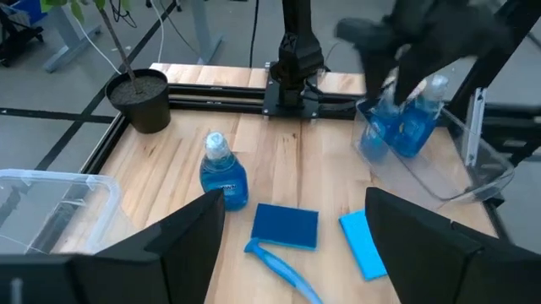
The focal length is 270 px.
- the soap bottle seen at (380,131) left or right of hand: Right
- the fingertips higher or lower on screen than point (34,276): Higher
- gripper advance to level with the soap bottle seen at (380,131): 0.38m
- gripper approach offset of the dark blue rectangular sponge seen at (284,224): 0.29m
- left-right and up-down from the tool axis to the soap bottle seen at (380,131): 0.18m right, 0.07m down
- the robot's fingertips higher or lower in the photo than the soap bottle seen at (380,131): Lower
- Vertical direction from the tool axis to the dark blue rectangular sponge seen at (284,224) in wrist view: Down
